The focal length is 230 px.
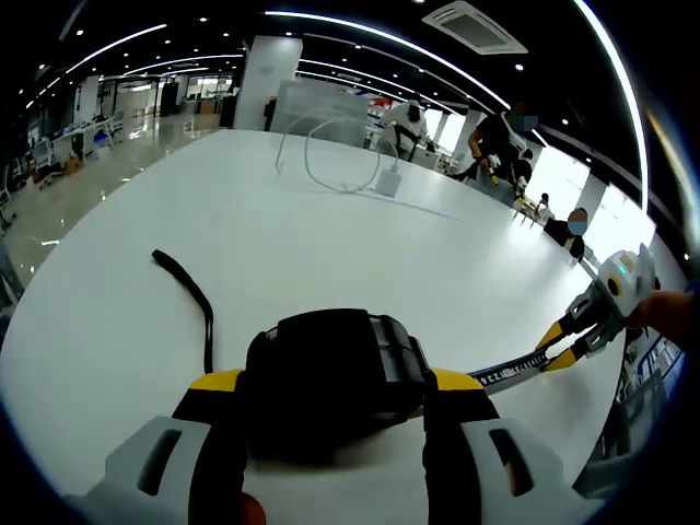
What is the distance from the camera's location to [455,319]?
24.1 cm

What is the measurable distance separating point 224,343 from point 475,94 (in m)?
6.00

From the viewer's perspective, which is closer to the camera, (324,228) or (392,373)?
(392,373)

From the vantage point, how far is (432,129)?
536.2 centimetres

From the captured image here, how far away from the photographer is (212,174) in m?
0.38

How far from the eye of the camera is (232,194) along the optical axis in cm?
33.1

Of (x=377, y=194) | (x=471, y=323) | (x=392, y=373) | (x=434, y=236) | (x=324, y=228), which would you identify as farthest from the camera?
(x=377, y=194)

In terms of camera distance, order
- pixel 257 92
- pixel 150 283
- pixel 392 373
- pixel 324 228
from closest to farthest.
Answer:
pixel 392 373, pixel 150 283, pixel 324 228, pixel 257 92

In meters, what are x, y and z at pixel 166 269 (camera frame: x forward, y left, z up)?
(0.176, 0.172, -0.003)

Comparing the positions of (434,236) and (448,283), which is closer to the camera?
(448,283)

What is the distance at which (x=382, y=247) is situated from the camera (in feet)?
1.04

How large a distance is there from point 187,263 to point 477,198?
3.887ft

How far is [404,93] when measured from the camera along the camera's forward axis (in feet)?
16.56

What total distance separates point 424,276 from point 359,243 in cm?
9.8

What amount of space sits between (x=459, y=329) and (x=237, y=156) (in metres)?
0.58

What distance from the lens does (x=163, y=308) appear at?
145 millimetres

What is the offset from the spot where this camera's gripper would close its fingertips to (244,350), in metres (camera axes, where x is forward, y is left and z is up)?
(0.034, 0.076, -0.003)

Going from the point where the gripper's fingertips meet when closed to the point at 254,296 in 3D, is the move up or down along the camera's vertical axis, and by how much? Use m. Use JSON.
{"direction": "up", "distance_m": 0.031}

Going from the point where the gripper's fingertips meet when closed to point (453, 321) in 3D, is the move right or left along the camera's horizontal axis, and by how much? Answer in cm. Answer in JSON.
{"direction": "right", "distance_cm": 12.1}

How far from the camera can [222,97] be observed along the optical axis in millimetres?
3731

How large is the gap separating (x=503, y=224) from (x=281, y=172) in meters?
0.81

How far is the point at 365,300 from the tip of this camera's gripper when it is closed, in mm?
121

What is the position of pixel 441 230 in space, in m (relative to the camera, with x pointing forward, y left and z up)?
(0.442, -0.199, 0.074)

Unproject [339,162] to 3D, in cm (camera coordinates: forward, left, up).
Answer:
(64.8, 1.4, 31.3)

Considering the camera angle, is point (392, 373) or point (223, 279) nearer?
point (392, 373)

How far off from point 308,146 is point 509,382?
859mm

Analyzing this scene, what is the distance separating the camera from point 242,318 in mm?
172
